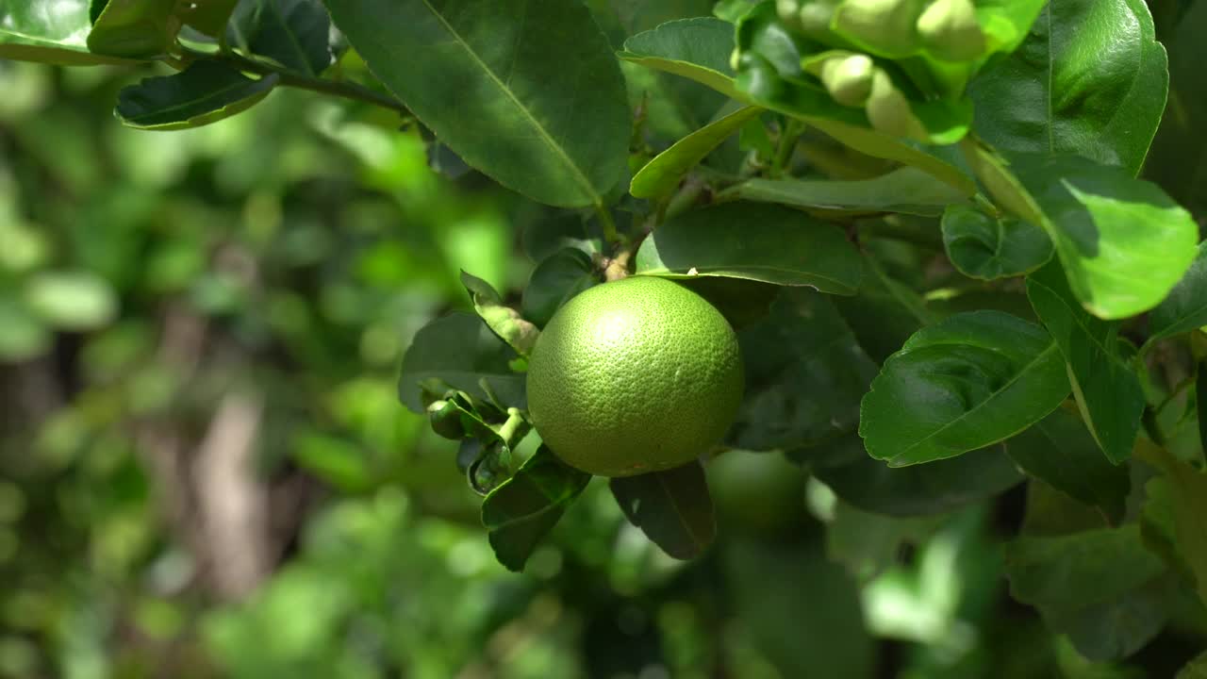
### From this photo, how wide is the unripe citrus fruit at (x=634, y=377)?
Close to 5 cm.

### Say the depth of the unripe citrus fruit at (x=634, y=377).
About 43 cm.

### The small green leaf bud at (x=892, y=110) less wide than 2 cm? (yes/no)
Yes

### The green leaf at (x=724, y=84): how long?
Maybe 8 cm.

### Can you tell how far the glossy dark green leaf at (x=853, y=194) is from the camera?
I'd say 44 cm.

